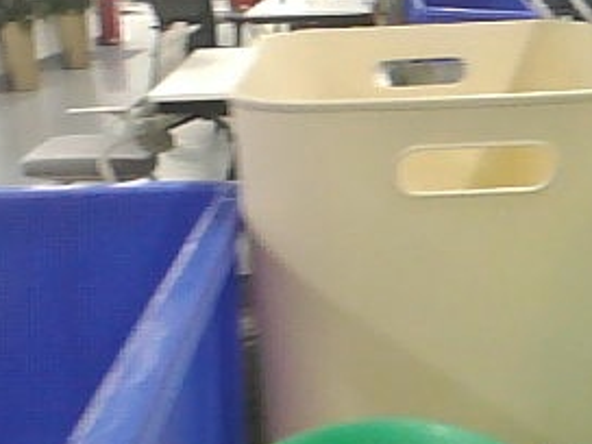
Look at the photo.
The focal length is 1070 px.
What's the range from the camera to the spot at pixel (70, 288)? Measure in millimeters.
654 mm
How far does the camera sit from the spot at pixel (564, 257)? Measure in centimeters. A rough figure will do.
54 cm
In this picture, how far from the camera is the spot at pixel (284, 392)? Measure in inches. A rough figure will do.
23 in
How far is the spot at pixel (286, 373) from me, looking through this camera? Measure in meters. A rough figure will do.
0.57 m
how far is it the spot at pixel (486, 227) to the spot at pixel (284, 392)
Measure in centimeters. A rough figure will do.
14 cm
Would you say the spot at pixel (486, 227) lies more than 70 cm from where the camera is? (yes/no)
No
